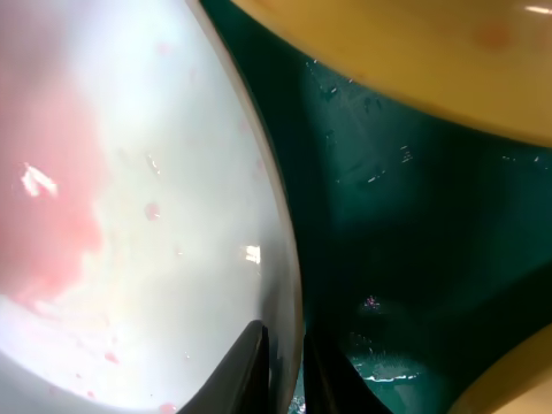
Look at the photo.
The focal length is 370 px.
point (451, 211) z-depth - 7.7cm
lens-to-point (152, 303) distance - 11.0cm
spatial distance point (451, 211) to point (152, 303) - 8.4cm
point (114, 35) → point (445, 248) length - 8.7cm
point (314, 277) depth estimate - 9.3cm
